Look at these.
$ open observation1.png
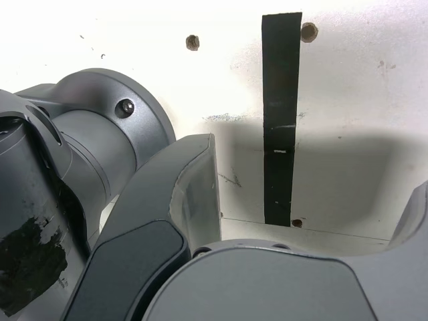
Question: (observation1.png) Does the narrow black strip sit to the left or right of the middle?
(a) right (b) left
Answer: (a) right

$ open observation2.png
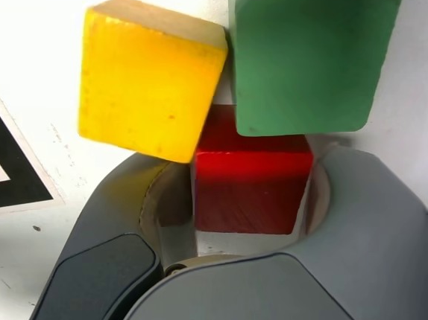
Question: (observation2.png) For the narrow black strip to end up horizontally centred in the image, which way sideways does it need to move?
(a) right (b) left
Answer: (a) right

